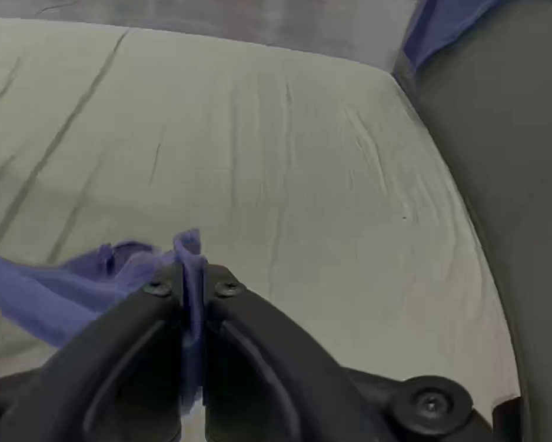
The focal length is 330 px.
Along the camera's viewing axis, point [393, 221] is 66.3 cm out.
Point [476, 78] appears at a camera distance of 66.7 cm.
Of point [396, 223] and point [332, 277], the one in front from the camera's view is point [332, 277].
Point [345, 203] has a depth from the camera of 65.8 cm.
